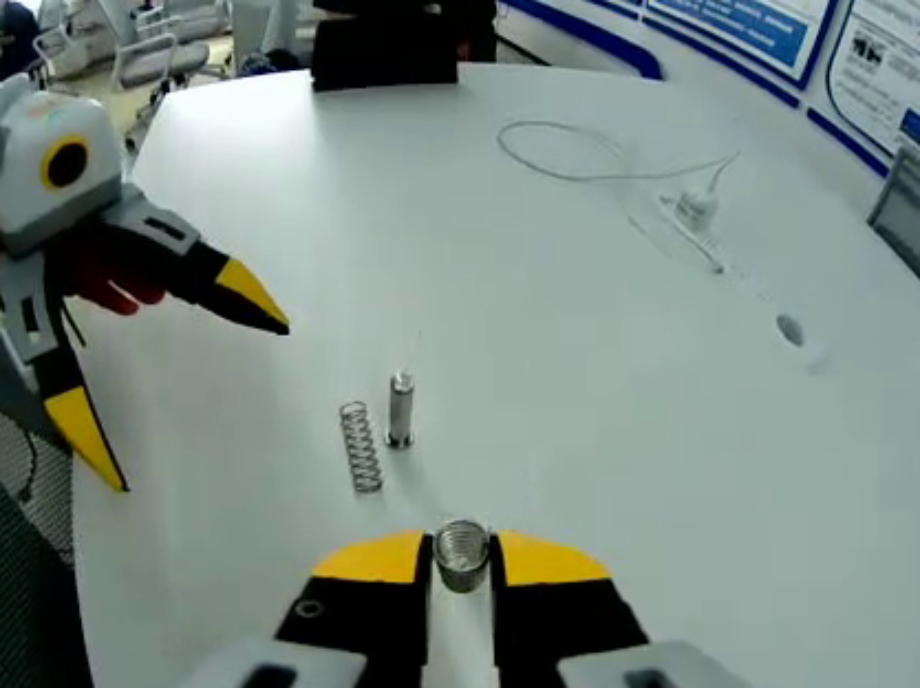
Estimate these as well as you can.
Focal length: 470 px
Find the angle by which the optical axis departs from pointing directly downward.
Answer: 40 degrees
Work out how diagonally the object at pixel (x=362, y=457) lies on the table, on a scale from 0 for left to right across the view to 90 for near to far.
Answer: 72 degrees
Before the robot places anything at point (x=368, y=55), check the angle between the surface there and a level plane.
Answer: 88 degrees
